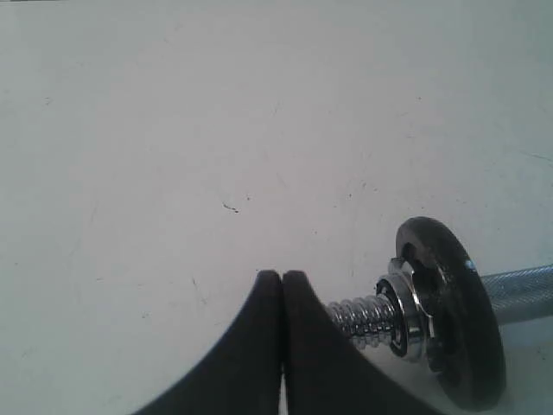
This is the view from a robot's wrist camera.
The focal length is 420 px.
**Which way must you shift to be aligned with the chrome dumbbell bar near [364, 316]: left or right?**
That's right.

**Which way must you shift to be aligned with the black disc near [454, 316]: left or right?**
That's right.

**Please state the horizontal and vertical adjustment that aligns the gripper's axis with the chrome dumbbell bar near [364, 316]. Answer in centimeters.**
Shift 4.0 cm right and 5.3 cm down.

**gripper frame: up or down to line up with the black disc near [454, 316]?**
You'd move down.

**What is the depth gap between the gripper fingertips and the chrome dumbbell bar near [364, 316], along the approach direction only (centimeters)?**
6.4 cm ahead.

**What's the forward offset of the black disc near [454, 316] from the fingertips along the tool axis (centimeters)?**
4.3 cm forward.

